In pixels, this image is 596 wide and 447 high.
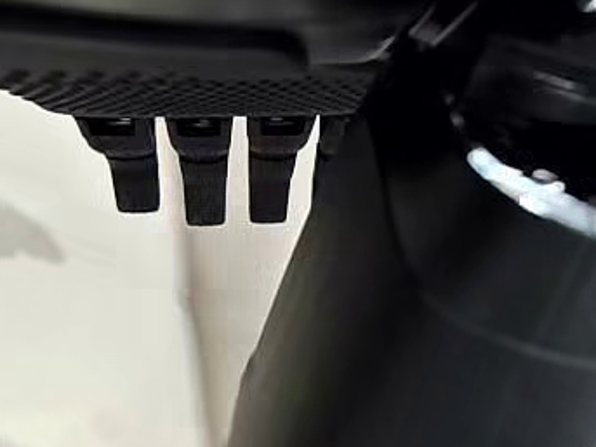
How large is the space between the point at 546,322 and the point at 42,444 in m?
0.27

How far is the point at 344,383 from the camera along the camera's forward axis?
0.09m

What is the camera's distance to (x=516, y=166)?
0.228 feet

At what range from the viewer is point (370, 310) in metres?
0.08

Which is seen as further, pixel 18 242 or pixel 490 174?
pixel 18 242

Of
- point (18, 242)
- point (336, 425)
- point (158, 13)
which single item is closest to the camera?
point (158, 13)

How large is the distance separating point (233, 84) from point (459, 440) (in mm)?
63

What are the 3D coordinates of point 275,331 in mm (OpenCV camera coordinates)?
(-5, 21, 105)

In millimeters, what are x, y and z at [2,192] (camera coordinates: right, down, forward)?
(-160, -17, 273)

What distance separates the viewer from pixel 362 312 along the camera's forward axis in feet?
0.28

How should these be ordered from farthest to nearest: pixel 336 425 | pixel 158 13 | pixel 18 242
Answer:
pixel 18 242 > pixel 336 425 > pixel 158 13

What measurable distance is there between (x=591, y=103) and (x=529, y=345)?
32 millimetres

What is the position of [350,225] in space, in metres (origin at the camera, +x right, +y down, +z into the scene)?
(0.008, 0.000, 0.085)

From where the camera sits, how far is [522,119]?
7.2 cm

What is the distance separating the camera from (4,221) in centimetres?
27.1

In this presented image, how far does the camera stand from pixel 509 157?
7.0cm

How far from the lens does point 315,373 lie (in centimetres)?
9.1

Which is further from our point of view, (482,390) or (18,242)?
(18,242)

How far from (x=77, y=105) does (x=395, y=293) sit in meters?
0.06

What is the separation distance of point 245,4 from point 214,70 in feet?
0.05

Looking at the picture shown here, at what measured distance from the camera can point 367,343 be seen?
84mm

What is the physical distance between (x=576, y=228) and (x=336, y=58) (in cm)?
3.7

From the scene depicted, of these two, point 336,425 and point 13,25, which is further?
point 336,425
